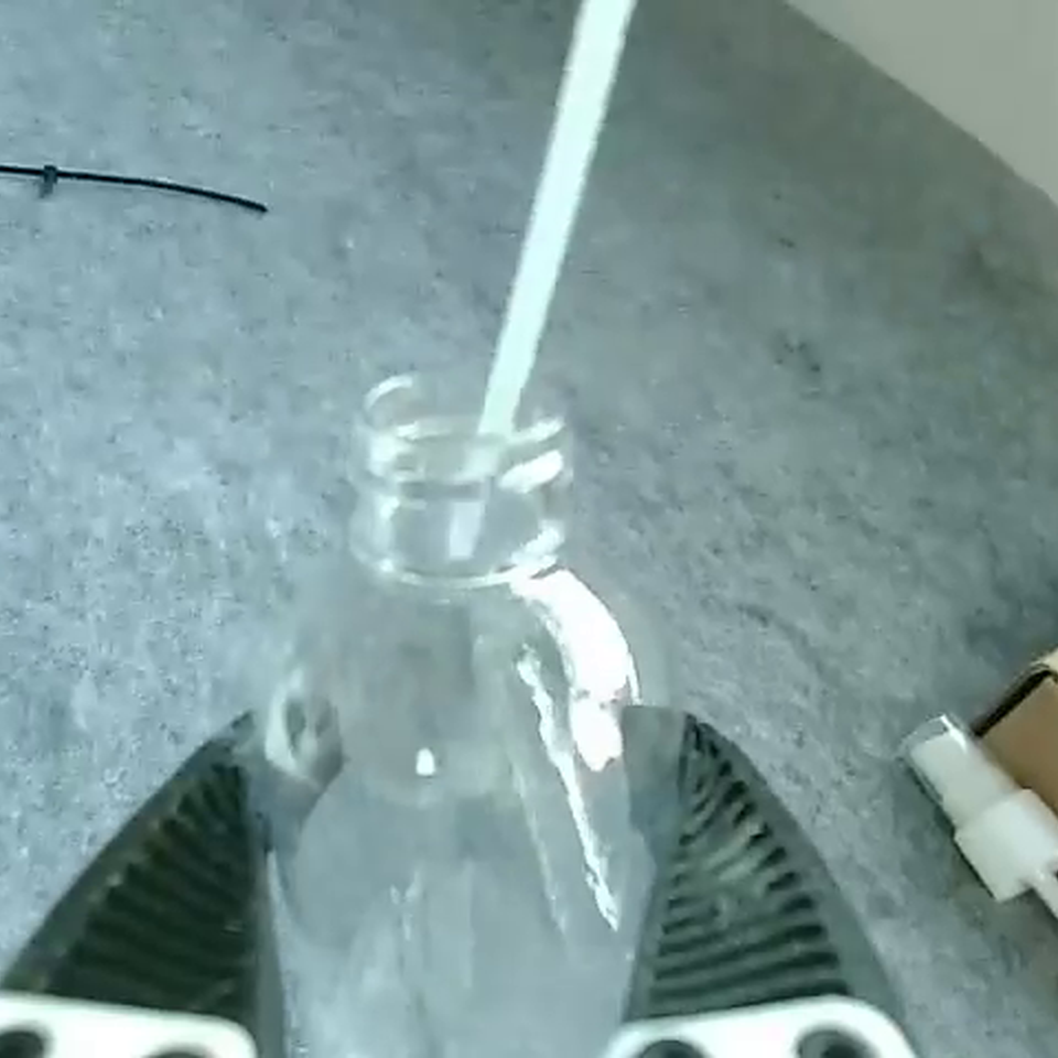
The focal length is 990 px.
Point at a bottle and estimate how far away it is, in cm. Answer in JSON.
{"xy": [463, 871], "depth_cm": 11.4}
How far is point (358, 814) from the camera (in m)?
0.11
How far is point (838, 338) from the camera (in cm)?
36.5
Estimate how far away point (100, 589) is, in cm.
25.2
